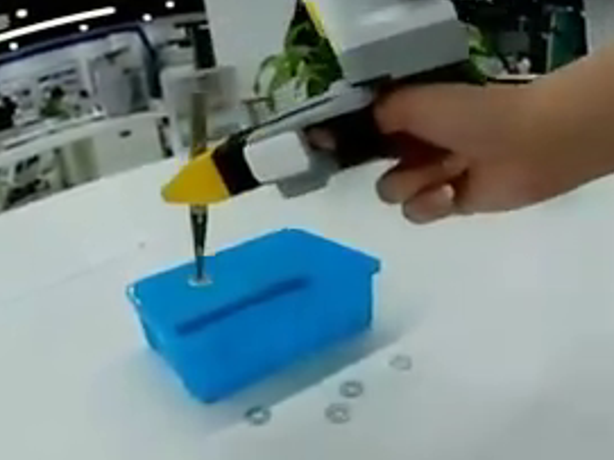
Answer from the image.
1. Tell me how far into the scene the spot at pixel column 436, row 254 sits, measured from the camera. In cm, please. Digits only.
49.8
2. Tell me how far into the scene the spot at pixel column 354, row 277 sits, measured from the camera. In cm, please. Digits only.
35.0
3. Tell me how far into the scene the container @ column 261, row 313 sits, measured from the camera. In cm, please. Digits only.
30.7
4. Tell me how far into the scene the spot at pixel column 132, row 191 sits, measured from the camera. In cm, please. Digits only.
89.2
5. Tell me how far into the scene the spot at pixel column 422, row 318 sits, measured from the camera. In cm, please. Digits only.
38.3
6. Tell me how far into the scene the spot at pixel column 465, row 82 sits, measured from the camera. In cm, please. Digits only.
22.5
